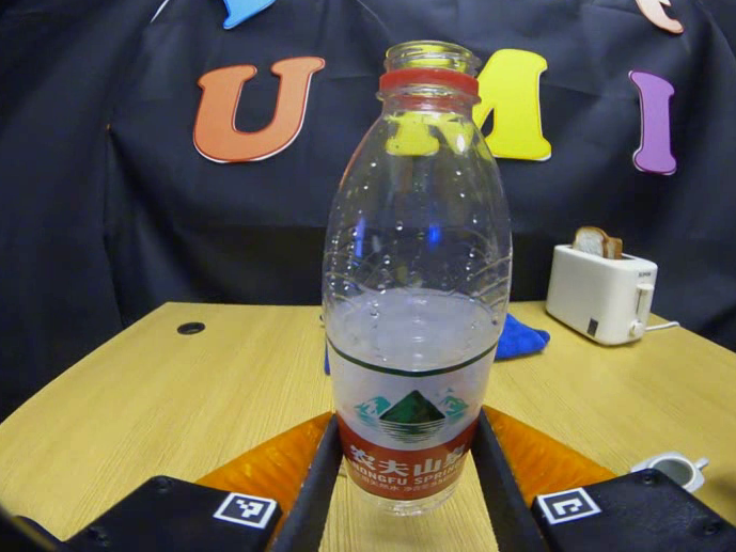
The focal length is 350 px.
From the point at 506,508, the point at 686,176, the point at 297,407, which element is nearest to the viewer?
the point at 506,508

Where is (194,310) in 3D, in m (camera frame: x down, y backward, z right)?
(0.078, -0.639, -0.359)

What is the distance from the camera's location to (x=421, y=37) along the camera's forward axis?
1.789ft

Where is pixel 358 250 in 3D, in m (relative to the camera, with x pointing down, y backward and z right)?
(-0.008, -0.094, -0.003)

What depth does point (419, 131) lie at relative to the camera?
8.8cm

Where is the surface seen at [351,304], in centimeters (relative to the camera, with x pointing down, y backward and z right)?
(0.9, -9.8, -0.5)

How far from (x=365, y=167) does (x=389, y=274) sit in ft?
0.116

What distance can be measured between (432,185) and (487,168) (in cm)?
2.0

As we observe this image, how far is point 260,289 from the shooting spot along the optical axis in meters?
0.686

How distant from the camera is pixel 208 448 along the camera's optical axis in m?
0.257

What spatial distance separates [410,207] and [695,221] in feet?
3.007

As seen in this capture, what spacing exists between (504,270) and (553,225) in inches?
25.95

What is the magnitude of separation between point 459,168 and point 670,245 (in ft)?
2.771

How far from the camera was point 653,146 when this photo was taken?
551mm

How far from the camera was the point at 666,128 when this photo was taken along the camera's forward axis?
0.528 m

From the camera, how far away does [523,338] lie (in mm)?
457

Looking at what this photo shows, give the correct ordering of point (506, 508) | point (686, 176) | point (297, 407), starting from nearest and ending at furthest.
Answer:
point (506, 508) < point (297, 407) < point (686, 176)

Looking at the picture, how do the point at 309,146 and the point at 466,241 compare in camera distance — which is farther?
the point at 309,146

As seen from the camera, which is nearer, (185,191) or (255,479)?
(255,479)

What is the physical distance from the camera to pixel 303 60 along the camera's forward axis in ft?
1.894

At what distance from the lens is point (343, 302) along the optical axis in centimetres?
10.0

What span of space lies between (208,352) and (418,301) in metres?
0.456

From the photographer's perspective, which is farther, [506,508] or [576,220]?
[576,220]
